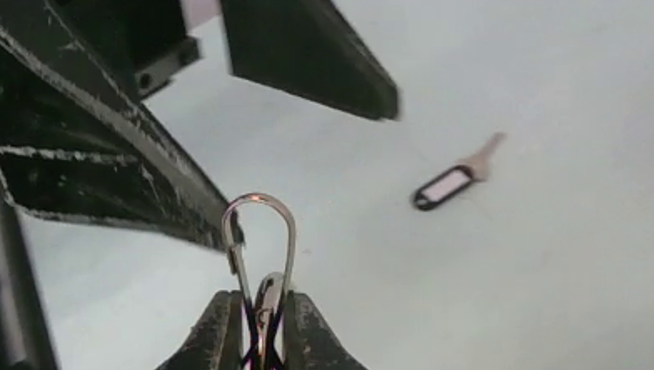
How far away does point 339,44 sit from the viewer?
0.238 metres

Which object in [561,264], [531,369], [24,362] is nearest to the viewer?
[531,369]

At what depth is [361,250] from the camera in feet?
1.636

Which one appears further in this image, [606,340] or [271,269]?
[271,269]

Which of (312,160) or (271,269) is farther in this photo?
(312,160)

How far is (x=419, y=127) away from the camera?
56.5cm

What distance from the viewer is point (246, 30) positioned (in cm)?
26.1

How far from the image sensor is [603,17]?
595 millimetres

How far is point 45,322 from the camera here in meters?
0.527

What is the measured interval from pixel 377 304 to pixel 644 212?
176mm

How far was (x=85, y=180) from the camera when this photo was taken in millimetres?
209

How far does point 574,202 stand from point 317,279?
0.576 ft

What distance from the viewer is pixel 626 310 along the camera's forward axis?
0.422 m

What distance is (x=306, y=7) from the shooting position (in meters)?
0.239

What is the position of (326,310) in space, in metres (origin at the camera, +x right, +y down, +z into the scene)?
(-0.001, 0.083, 0.471)

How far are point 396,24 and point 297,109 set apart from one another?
4.92 inches

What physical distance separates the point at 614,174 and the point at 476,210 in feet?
0.302

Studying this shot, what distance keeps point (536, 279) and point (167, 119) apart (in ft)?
1.193

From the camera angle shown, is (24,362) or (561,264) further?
(24,362)

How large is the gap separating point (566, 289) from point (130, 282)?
1.003 ft

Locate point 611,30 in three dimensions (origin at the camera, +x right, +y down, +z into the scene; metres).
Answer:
(0.220, -0.119, 0.583)

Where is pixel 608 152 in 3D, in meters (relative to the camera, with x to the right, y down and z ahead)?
(0.188, -0.021, 0.502)

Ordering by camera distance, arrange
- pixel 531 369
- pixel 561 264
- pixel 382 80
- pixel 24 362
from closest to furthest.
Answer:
pixel 382 80 < pixel 531 369 < pixel 561 264 < pixel 24 362
